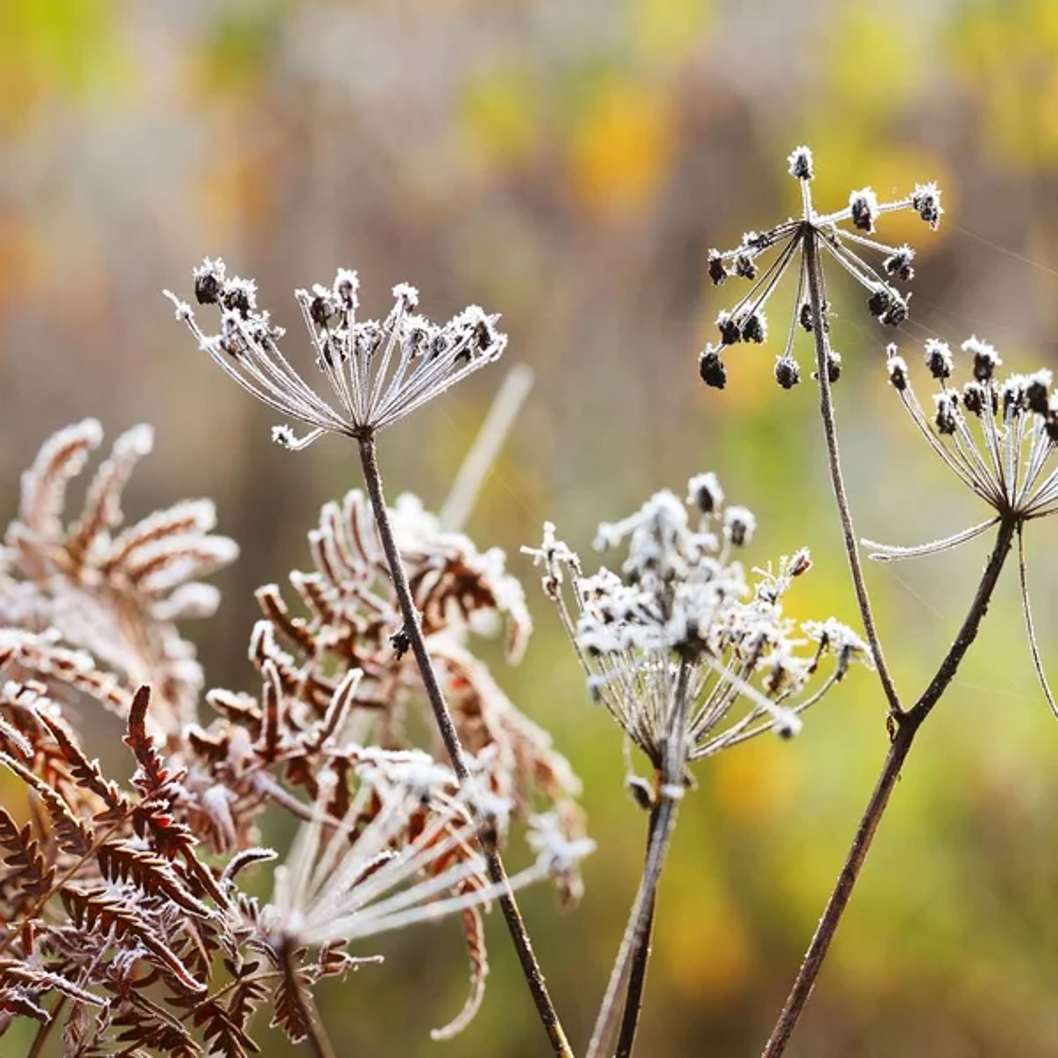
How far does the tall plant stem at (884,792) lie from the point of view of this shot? 0.313 m
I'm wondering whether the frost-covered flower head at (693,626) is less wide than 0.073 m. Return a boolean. true
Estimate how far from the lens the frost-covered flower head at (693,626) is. 0.305 m
